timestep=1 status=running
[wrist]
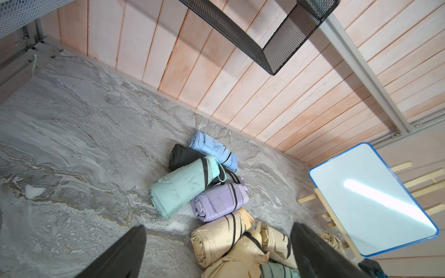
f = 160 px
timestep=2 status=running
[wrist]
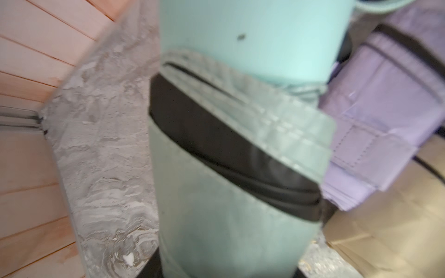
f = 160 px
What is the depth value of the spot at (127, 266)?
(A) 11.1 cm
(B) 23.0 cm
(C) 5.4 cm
(B)
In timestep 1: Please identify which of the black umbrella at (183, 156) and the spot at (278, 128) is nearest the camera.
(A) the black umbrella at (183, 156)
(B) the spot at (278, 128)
(A)
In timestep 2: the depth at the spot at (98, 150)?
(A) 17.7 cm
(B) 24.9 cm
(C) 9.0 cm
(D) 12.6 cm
(B)
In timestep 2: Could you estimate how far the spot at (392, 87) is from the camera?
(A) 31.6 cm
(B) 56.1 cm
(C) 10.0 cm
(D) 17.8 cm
(C)
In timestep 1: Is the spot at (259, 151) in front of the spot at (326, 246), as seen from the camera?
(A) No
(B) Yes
(A)
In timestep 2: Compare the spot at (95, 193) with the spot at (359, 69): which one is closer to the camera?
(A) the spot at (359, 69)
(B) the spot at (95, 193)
(A)
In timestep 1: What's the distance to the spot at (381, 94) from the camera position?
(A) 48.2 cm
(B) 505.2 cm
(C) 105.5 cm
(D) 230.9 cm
(A)
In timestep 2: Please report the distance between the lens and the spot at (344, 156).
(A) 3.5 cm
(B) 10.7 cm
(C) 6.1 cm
(B)
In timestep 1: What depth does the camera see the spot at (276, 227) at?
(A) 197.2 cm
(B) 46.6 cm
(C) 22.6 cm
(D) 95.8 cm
(B)
